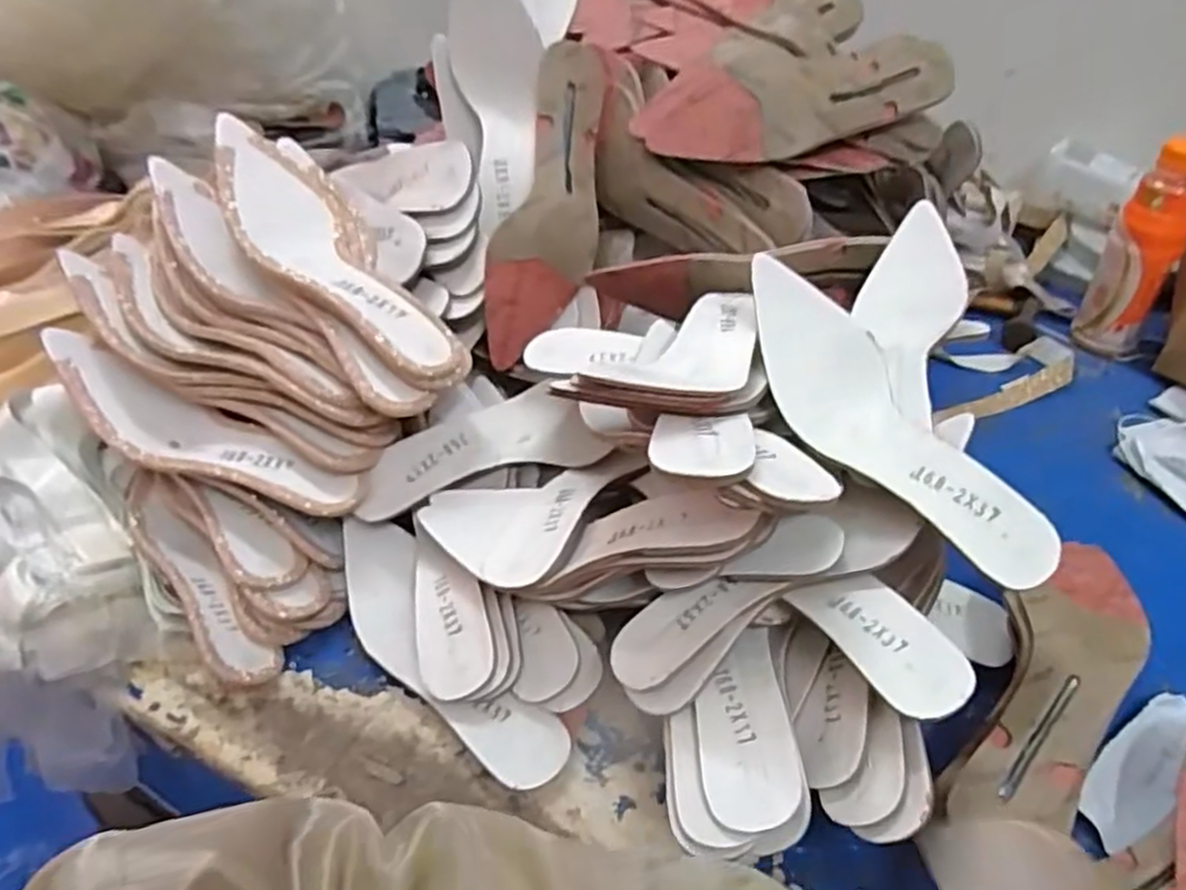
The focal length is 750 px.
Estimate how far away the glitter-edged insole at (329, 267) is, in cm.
51.1
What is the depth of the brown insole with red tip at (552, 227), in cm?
55.5
